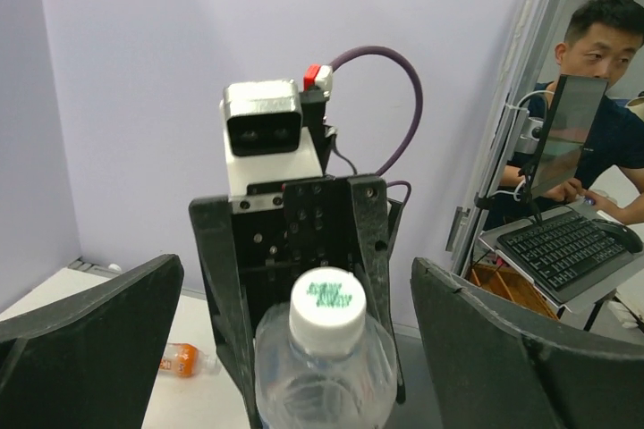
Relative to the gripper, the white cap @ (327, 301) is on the right.
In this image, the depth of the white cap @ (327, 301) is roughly 6 inches.
